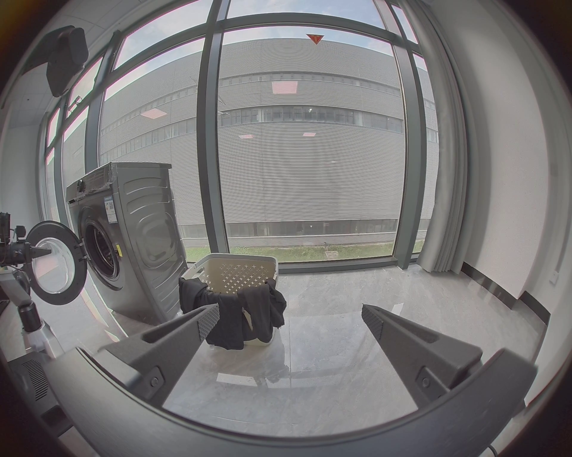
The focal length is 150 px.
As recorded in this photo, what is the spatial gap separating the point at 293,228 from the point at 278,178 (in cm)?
36.5

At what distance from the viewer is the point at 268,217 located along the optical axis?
1.099 metres

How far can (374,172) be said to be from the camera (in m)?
1.004

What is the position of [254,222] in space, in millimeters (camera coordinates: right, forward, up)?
(-229, 1106, 47)

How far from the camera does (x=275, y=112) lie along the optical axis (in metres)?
0.864

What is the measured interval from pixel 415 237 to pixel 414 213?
198 mm

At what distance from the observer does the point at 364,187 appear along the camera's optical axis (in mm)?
1039

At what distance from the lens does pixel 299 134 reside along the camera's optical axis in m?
0.919

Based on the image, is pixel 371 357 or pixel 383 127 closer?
pixel 371 357

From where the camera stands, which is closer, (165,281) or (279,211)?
(165,281)

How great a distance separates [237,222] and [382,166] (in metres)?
1.157

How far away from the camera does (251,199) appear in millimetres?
1054

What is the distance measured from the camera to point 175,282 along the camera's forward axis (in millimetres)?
742

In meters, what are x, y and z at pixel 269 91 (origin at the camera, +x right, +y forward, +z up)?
(-0.111, 0.810, 0.908)

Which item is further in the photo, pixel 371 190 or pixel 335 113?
pixel 371 190

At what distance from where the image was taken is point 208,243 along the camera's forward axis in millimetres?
1141

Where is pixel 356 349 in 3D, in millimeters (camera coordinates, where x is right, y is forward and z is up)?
(308, 539, -536)

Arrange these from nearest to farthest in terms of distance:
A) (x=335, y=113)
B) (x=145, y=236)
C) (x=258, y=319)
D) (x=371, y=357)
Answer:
(x=258, y=319) < (x=371, y=357) < (x=145, y=236) < (x=335, y=113)

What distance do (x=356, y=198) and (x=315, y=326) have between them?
88.1 centimetres

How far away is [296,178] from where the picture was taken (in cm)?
101.6

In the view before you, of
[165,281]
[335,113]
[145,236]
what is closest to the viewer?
[145,236]

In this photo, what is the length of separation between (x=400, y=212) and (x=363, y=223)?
356 mm

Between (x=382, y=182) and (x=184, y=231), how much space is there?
1.589 metres
